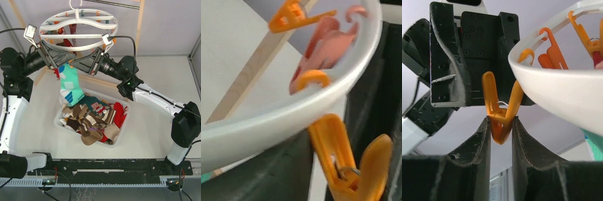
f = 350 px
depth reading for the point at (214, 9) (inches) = 36.0
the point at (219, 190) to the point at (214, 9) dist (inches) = 34.9
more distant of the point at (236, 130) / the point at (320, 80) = point at (320, 80)
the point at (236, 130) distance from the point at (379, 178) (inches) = 2.7
